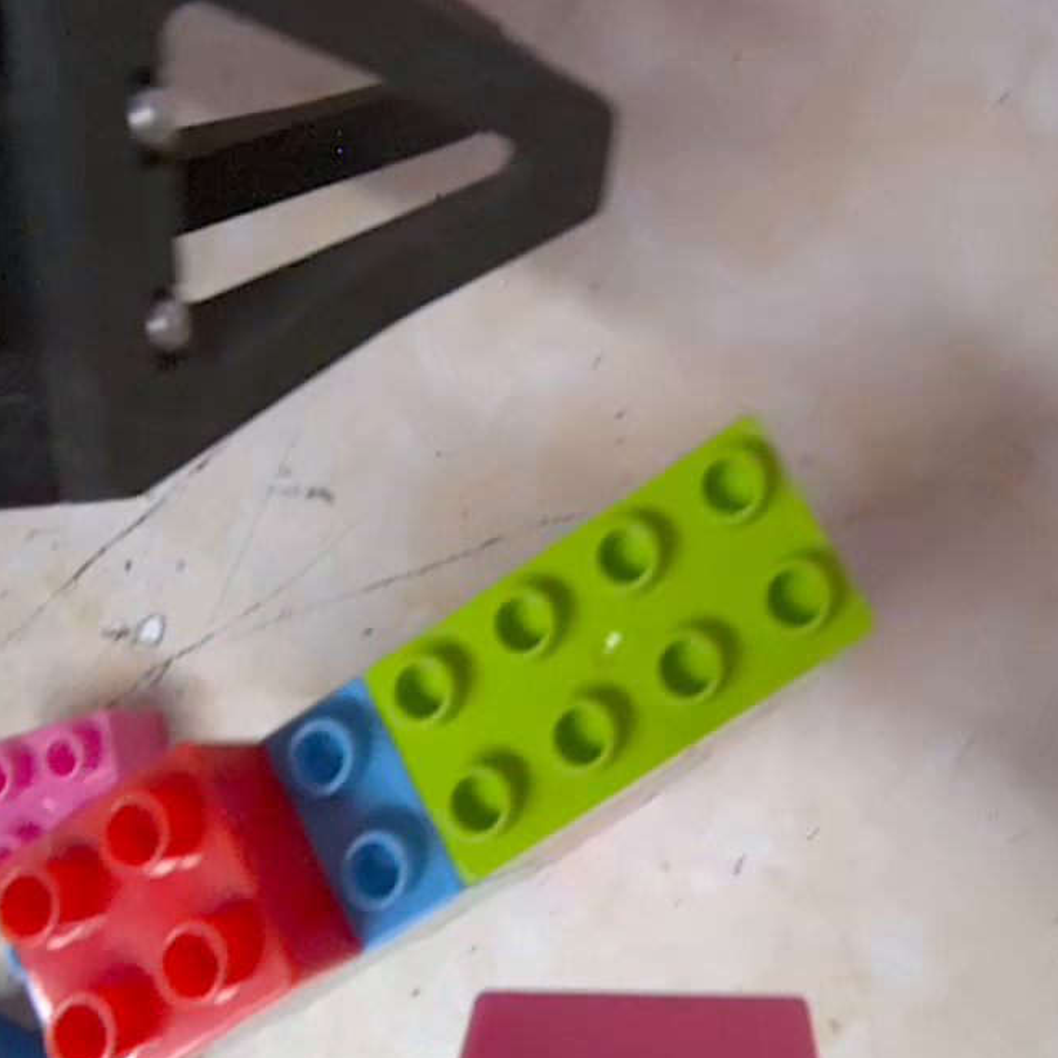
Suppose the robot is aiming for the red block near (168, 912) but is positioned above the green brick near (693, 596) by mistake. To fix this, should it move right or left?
Left.
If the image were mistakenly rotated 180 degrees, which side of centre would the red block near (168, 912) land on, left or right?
Right.
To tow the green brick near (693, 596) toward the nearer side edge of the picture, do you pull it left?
No.
